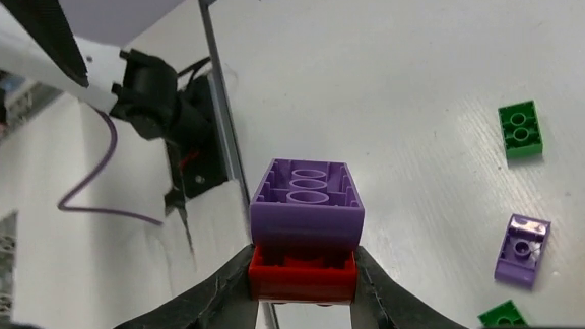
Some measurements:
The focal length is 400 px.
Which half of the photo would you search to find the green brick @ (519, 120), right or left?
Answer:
right
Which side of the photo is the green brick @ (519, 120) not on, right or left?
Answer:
left
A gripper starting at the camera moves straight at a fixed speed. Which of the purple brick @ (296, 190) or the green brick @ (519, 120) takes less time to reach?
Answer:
the purple brick
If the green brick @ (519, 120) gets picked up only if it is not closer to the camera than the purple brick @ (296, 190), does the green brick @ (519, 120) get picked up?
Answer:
yes
